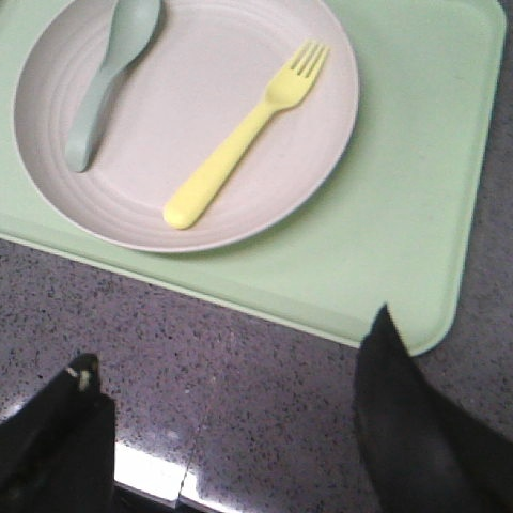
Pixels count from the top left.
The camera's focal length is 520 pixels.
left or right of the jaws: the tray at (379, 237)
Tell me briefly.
Going by the photo, right.

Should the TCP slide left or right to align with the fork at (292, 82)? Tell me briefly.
From what I can see, right.

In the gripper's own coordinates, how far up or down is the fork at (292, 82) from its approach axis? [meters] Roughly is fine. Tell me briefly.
It's 0.05 m up in the gripper's frame.

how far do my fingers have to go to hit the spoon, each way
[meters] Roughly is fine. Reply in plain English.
0.07 m left, 0.08 m up and 0.32 m forward in the gripper frame.

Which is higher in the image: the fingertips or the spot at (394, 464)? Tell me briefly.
In the image, the fingertips appear higher than the spot at (394, 464).

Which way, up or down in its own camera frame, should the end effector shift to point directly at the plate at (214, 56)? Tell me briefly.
Nudge it up.

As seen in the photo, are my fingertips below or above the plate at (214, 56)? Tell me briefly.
In the photo, the fingertips are below the plate at (214, 56).

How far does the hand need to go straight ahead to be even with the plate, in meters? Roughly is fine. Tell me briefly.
Approx. 0.31 m.

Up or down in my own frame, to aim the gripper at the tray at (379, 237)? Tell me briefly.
You'd move down.

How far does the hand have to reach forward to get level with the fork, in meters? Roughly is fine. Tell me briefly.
Roughly 0.28 m ahead of the tips.

